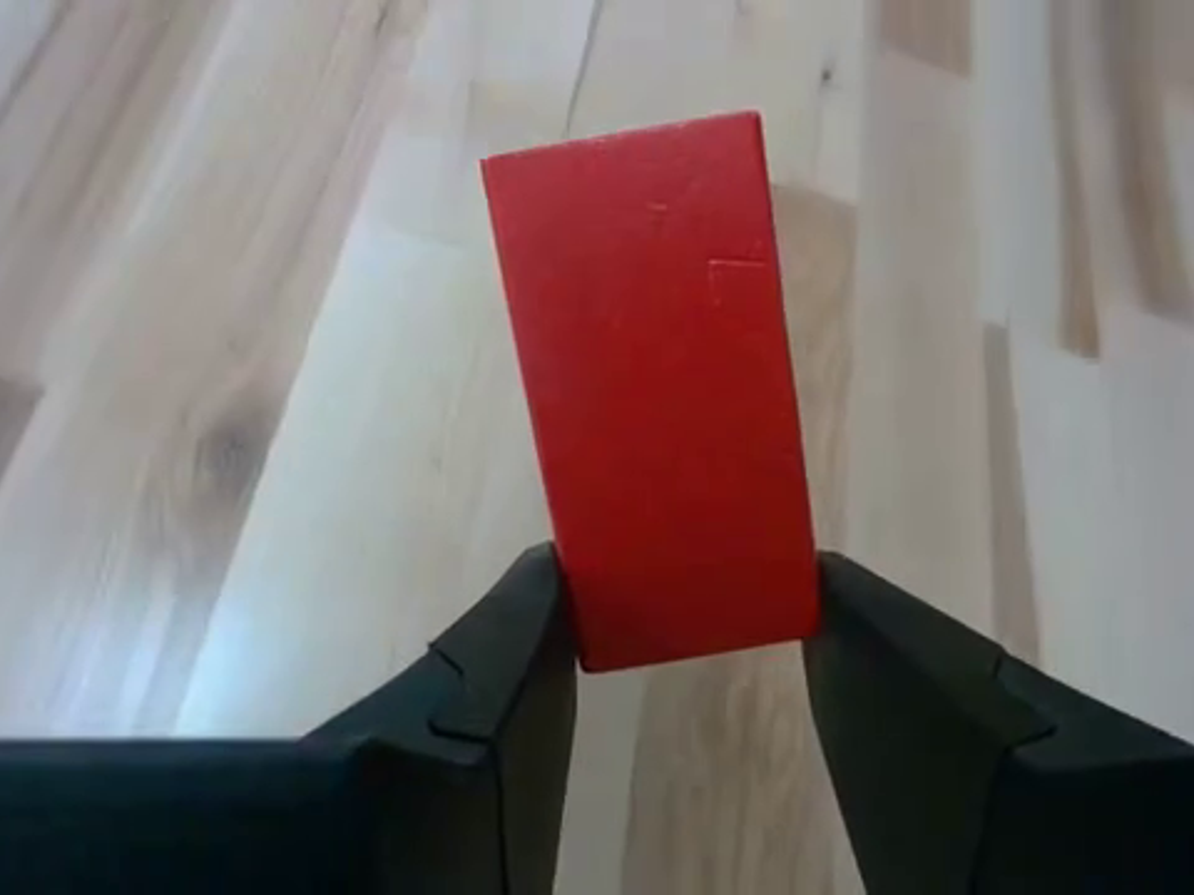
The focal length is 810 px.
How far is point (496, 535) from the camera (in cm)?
17.4
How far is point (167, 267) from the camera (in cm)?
17.2
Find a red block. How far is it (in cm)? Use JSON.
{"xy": [633, 212], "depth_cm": 8.6}
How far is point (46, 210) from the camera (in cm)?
16.9
